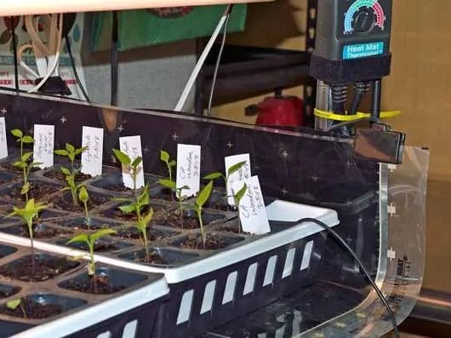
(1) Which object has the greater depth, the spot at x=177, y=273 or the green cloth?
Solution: green cloth
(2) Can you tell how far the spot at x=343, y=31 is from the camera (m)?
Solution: 1.72
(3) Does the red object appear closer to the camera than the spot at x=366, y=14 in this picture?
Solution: No.
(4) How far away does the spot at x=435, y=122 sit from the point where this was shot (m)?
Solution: 2.77
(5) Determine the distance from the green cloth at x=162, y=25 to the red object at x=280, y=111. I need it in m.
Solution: 0.34
